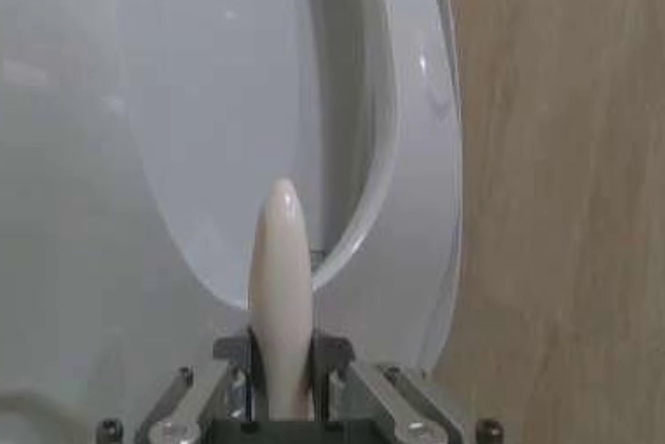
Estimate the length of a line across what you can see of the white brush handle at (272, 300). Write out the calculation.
Physical size ≈ 2.0 cm
Edge pixels: (250, 301), (311, 299)
Apparent size = √((311 − 250)² + (301 − 299)²) = 61 px
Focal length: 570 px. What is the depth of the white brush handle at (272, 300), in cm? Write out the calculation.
Distance from the camera = focal length × physical size / apparent size = 570 × 2.0 / 61 = 18.7 cm
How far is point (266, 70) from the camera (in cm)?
39.7
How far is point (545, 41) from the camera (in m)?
0.682
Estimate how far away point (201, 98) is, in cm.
35.7
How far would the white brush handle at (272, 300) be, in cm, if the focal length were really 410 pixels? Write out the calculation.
Distance from the camera = focal length × physical size / apparent size = 410 × 2.0 / 61 = 13.4 cm
